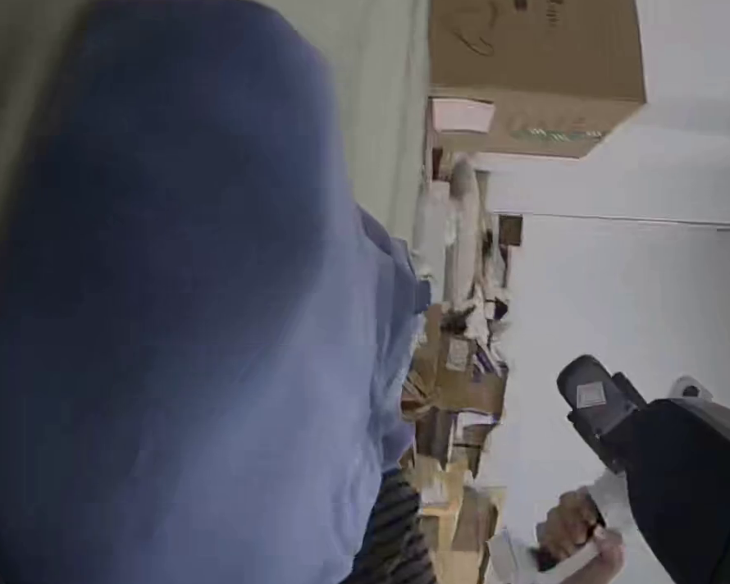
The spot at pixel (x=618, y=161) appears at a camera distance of 299.8 centimetres.
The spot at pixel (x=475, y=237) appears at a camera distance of 158.8 centimetres.
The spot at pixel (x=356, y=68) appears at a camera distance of 23.1 centimetres.
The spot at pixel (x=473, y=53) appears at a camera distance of 86.6 centimetres.
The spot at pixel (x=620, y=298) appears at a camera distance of 320.0 centimetres.
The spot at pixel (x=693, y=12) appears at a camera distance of 120.5 centimetres.
